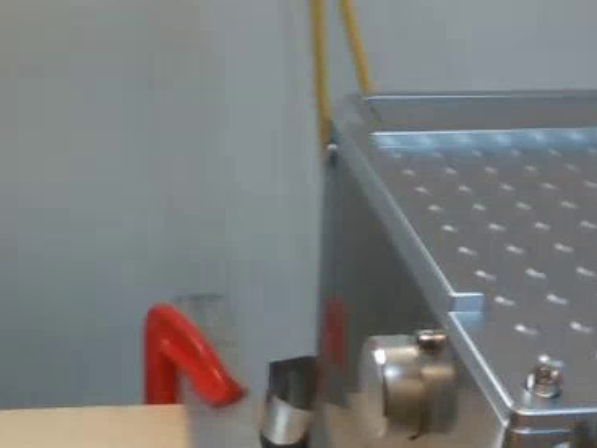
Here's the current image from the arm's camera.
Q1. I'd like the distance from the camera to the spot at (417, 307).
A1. Roughly 35.3 centimeters from the viewpoint.

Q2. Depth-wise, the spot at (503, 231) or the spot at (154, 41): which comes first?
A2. Closer: the spot at (503, 231)

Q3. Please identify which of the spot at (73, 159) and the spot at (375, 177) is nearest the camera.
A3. The spot at (375, 177) is in front.

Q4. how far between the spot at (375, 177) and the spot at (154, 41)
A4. It comes to 38.5 centimeters.

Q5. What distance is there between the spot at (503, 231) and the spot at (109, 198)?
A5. roughly 48.1 centimeters

